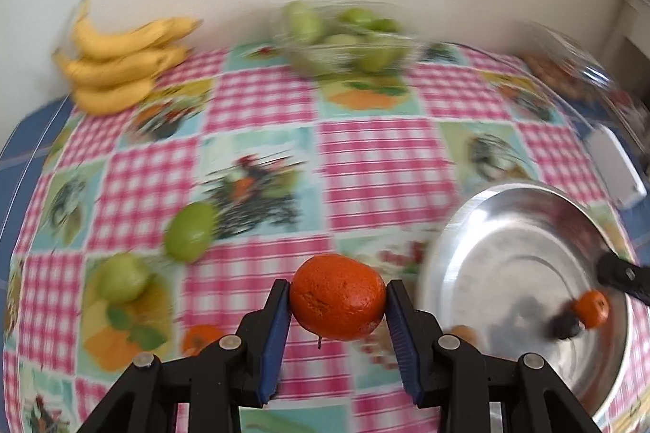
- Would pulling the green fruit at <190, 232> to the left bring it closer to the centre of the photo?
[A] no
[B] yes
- A
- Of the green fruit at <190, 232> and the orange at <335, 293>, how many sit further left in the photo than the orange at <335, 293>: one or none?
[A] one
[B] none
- A
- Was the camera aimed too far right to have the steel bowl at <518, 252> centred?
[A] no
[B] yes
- A
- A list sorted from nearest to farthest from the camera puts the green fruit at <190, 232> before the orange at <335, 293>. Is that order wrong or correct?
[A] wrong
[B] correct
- A
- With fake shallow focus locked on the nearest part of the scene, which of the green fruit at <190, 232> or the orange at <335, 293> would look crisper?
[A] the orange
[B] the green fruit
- A
